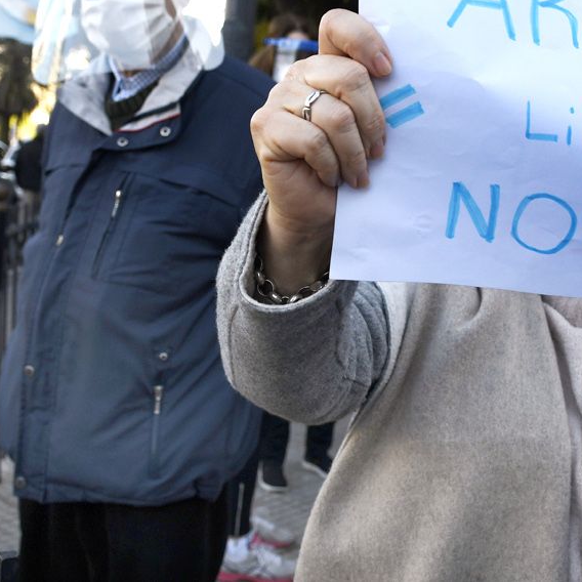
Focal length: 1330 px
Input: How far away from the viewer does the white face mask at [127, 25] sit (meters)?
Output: Roughly 1.823 m.
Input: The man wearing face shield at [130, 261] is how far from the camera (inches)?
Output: 66.4 in or so.
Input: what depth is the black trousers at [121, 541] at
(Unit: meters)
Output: The black trousers at [121, 541] sits about 1.687 m away.
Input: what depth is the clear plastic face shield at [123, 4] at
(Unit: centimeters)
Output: The clear plastic face shield at [123, 4] sits about 183.1 cm away.
